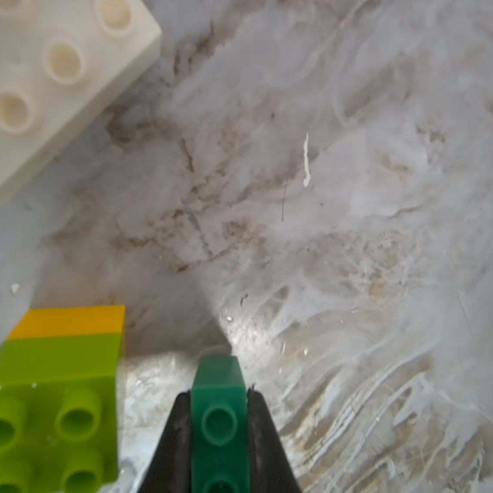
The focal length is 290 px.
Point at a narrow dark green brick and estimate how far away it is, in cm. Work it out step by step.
Pixel: (218, 391)
Endpoints: (192, 424), (246, 424)
Size in the image = 246 − 192 = 54 px
Actual size ≈ 1.5 cm
Depth = focal length × actual size ÷ size in the image = 290 × 1.5 ÷ 54 = 8.1 cm
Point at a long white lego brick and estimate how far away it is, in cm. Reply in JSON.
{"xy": [26, 53], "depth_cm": 6.9}
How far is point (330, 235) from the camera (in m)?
0.121
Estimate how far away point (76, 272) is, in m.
0.101
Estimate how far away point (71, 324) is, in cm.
9.2
